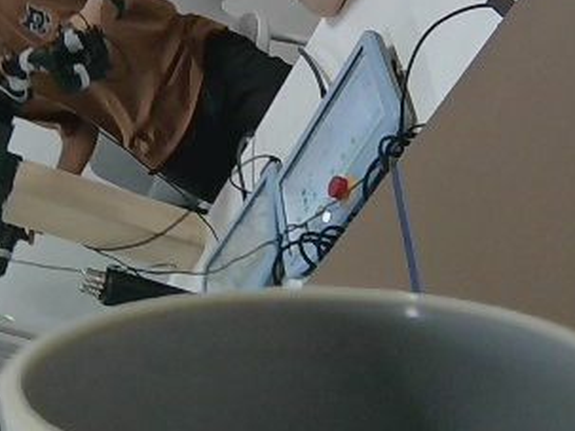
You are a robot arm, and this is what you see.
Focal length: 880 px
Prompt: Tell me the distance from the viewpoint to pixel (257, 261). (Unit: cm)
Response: about 143.5cm

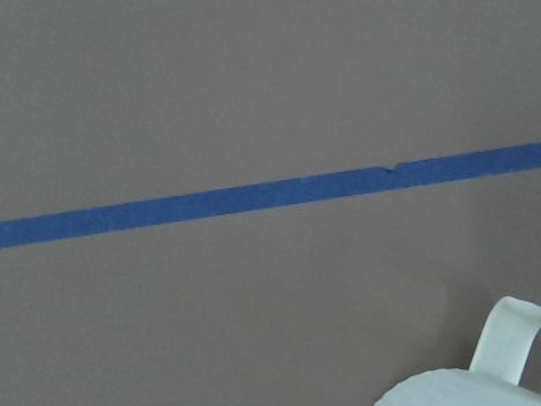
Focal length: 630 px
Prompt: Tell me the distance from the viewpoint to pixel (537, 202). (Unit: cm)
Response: about 24.0cm

